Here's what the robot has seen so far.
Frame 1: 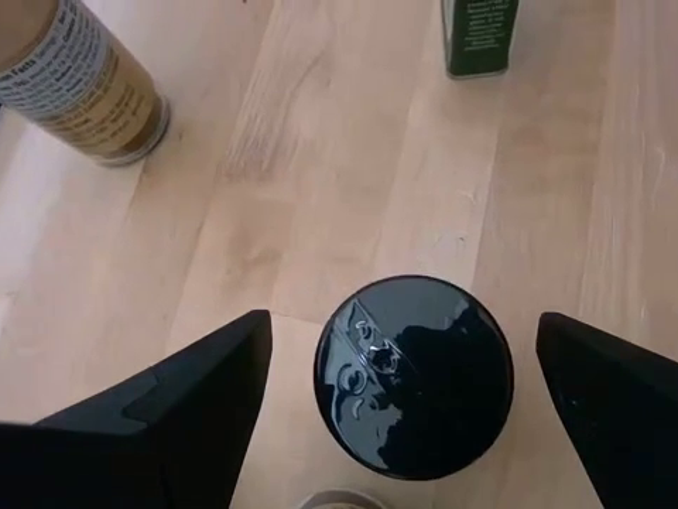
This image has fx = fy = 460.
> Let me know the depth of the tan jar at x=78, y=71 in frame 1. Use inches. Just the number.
8.0
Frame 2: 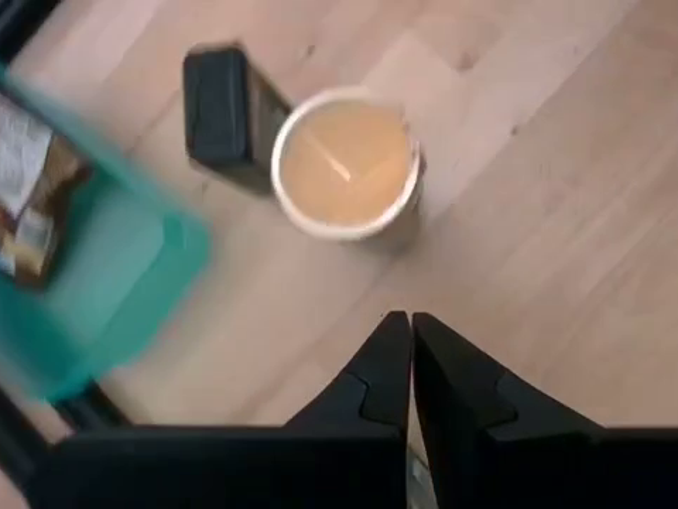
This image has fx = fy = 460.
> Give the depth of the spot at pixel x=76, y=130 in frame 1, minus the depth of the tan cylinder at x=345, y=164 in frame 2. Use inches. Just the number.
1.8
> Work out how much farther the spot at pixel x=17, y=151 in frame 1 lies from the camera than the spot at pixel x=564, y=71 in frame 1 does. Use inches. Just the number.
2.1
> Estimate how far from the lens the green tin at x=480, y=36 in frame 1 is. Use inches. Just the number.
8.2
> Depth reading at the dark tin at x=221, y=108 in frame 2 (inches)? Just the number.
8.4
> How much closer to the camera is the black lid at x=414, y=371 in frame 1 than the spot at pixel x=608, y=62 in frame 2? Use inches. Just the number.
6.2
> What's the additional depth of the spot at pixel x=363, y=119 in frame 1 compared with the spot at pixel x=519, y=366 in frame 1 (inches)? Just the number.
1.8
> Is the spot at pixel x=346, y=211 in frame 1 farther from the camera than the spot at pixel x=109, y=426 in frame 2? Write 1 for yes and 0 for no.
0
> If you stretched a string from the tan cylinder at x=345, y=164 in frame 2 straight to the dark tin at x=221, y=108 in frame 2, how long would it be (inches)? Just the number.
2.9
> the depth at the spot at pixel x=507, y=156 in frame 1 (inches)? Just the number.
8.7
